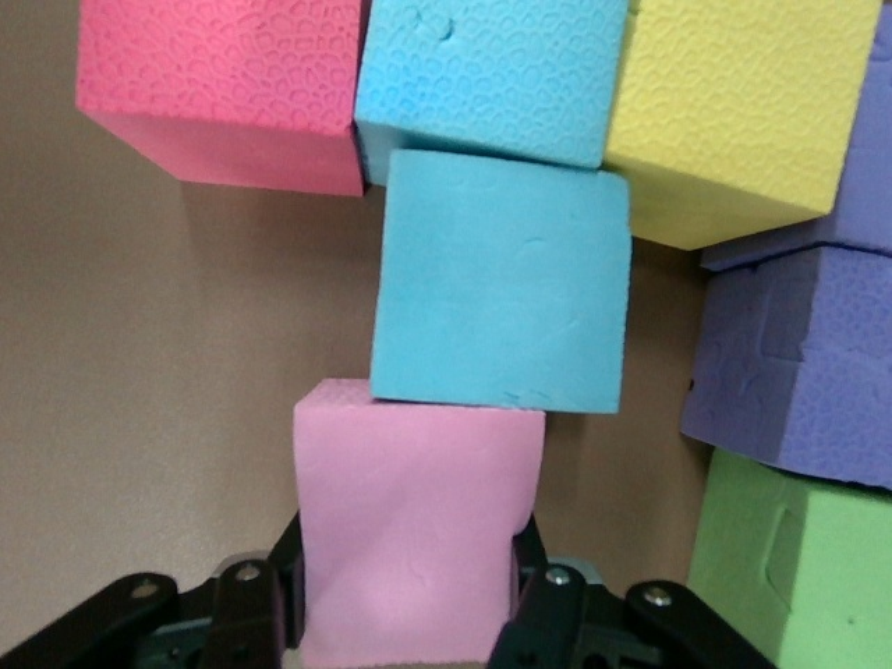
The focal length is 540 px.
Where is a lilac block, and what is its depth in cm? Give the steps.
Pixel: (790, 390)
Edge pixels: (784, 468), (817, 249)
Apparent size = √((817 − 784)² + (468 − 249)²) = 221 px
Real size ≈ 5.7 cm
Distance from the camera = focal length × real size / apparent size = 540 × 5.7 / 221 = 13.9 cm
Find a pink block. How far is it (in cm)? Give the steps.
Pixel: (416, 494)
Edge pixels: (303, 524), (524, 524)
Apparent size = 524 − 303 = 221 px
Real size ≈ 5.3 cm
Distance from the camera = focal length × real size / apparent size = 540 × 5.3 / 221 = 13.0 cm
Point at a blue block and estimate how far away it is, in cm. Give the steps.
Pixel: (503, 298)
Edge pixels: (382, 273), (626, 293)
Apparent size = √((626 − 382)² + (293 − 273)²) = 245 px
Real size ≈ 5.8 cm
Distance from the camera = focal length × real size / apparent size = 540 × 5.8 / 245 = 12.8 cm
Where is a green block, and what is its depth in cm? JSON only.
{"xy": [790, 563], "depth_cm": 14.1}
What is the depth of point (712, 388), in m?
0.178
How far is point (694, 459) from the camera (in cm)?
19.6
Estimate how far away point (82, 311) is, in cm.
17.3
